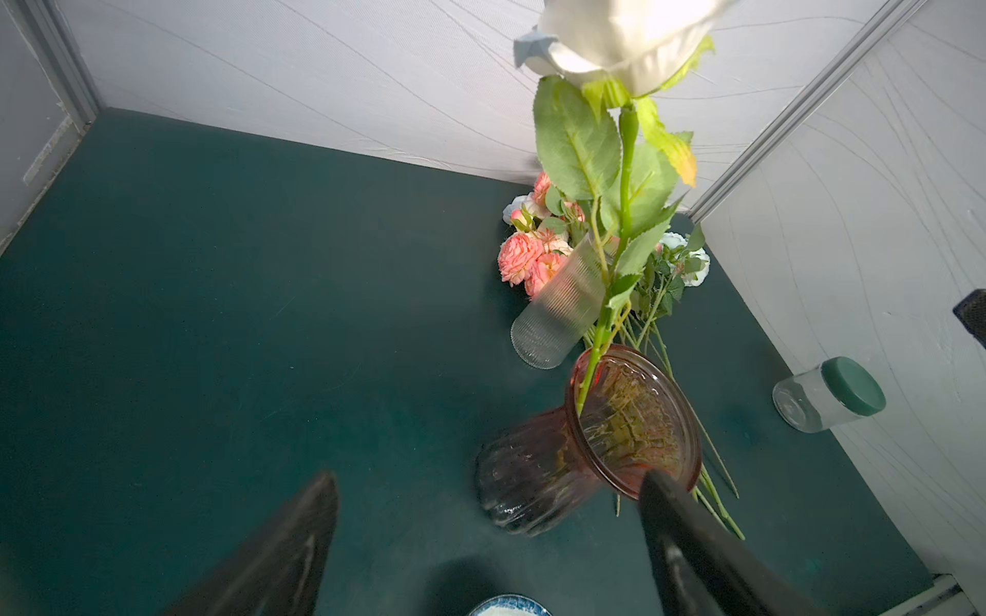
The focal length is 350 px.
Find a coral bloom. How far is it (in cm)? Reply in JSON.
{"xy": [522, 249], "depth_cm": 48.7}
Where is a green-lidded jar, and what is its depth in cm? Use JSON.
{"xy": [833, 394], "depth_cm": 51.3}
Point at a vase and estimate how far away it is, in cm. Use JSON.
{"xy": [546, 465], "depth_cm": 26.9}
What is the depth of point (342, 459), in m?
0.343
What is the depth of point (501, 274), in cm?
50.8
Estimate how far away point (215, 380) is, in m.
0.344
